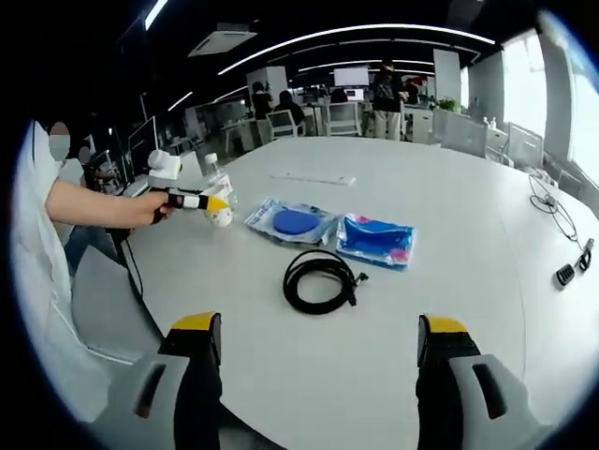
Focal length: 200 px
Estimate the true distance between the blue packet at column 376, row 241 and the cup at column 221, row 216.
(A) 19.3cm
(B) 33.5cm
B

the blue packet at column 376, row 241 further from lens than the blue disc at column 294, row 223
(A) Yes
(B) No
B

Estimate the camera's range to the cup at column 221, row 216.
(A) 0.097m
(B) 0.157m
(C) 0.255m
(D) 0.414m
D

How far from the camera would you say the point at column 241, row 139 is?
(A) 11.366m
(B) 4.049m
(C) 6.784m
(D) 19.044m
B

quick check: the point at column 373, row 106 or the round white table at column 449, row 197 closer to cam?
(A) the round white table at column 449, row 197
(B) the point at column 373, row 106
A

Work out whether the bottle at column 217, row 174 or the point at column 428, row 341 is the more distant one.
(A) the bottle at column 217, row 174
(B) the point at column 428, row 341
A

